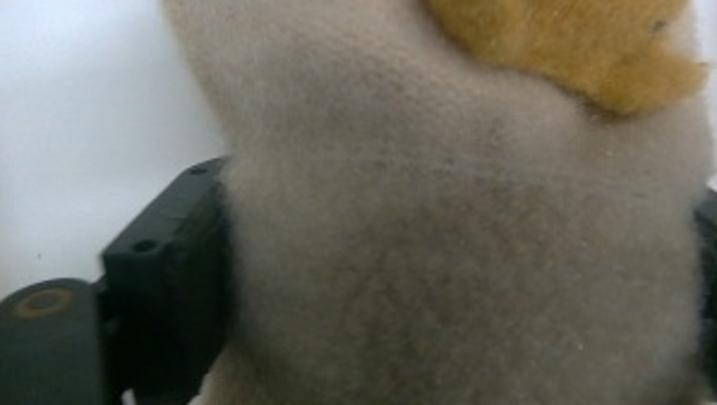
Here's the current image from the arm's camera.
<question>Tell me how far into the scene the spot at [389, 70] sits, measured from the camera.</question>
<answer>It's 2.9 inches away.</answer>
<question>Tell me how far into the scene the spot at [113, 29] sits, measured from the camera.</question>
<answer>It's 4.3 inches away.</answer>
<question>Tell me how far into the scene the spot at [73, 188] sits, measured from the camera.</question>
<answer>It's 4.4 inches away.</answer>
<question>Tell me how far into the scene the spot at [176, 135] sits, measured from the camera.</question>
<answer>It's 4.5 inches away.</answer>
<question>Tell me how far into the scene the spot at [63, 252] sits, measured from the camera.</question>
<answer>It's 4.5 inches away.</answer>
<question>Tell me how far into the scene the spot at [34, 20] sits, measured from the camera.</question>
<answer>It's 4.2 inches away.</answer>
